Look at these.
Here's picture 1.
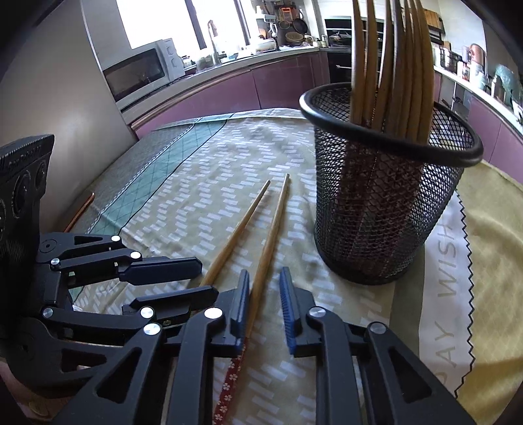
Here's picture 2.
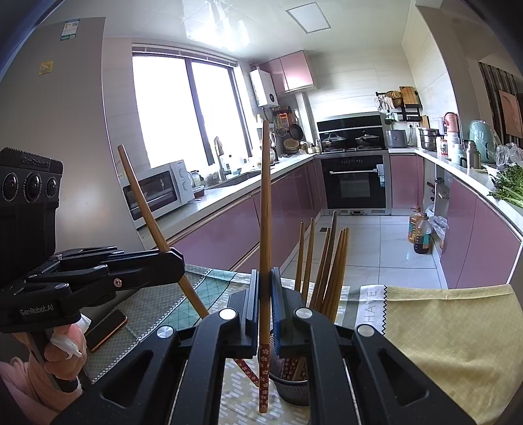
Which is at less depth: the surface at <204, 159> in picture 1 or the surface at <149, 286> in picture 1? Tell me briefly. The closer one is the surface at <149, 286> in picture 1.
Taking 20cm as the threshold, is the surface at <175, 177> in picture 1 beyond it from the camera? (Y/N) Y
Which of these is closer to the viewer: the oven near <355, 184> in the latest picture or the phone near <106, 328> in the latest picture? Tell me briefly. That's the phone.
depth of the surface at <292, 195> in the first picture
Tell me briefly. I'd estimate 17.5cm.
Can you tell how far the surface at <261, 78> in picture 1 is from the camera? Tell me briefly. I'd estimate 94.2cm.
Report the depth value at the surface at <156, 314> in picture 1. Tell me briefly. 9.1cm or so.
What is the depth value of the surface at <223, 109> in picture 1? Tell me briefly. It's 79.4cm away.
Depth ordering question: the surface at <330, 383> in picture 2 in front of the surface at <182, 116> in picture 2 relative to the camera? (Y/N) Y
